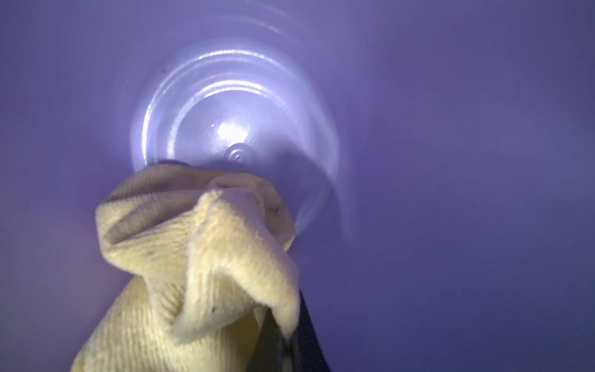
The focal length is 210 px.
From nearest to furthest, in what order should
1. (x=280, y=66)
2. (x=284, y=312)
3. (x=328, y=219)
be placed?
(x=284, y=312), (x=280, y=66), (x=328, y=219)

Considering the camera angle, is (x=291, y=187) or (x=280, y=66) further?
(x=291, y=187)

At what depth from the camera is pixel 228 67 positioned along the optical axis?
0.398ft

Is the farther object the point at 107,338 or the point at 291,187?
the point at 291,187

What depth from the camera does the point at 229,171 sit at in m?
0.137

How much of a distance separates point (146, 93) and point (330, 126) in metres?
0.108

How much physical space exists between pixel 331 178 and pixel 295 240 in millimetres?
47

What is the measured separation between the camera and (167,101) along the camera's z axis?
123 millimetres

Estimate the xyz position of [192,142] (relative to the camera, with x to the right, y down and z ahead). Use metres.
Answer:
(-0.060, -0.024, 0.131)

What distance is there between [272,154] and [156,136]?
0.072m

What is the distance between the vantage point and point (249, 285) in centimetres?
7.2

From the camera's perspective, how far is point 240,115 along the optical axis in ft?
0.427

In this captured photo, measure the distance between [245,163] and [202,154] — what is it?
27 millimetres

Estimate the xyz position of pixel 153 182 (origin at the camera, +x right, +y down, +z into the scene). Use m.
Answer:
(-0.073, 0.000, 0.112)

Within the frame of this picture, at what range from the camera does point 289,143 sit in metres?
0.137

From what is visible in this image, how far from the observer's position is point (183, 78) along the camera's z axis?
121 millimetres

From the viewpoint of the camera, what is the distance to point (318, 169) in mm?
141
